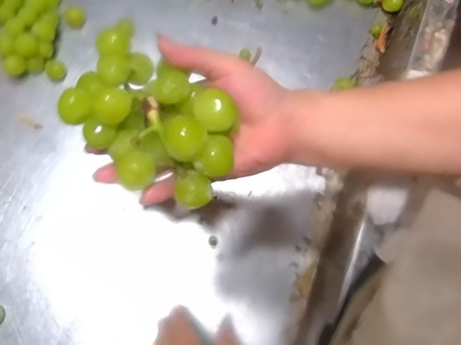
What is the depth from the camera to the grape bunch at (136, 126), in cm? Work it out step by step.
Edges: (65, 88), (212, 199)
Real size across the line of sight ≈ 11.9 cm
Size in pixels = √((212 - 65)² + (199 - 88)²) = 184 px
Focal length ≈ 420 px
Depth = focal length × real size / size in pixels = 420 × 11.9 / 184 = 27.2 cm
